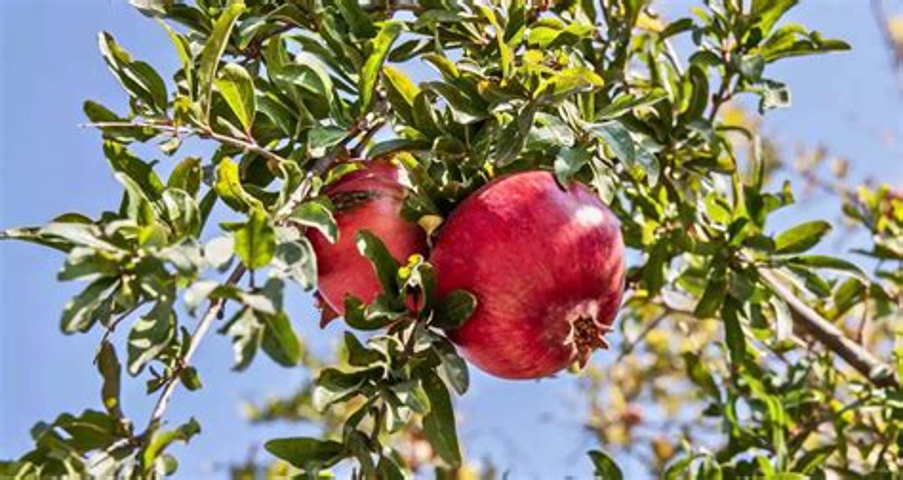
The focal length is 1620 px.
1. If I'm looking through this camera, how far away is the green leaf at (376, 61) in inches? No need to be exact. Answer in JSON.
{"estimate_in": 29}
2. Compute the depth of the point at (496, 111) in camera coordinates. (in inches) No need to be exact. Answer in JSON.
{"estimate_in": 29}
3. Judging from the image, how far is the large red pomegranate at (532, 273) from the point at (519, 364) in inches? No need to be exact. Answer in JSON.
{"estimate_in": 2}
4. Looking at this photo, what's the depth of the point at (519, 364) in inches? No need to be exact. Answer in JSON.
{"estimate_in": 29}
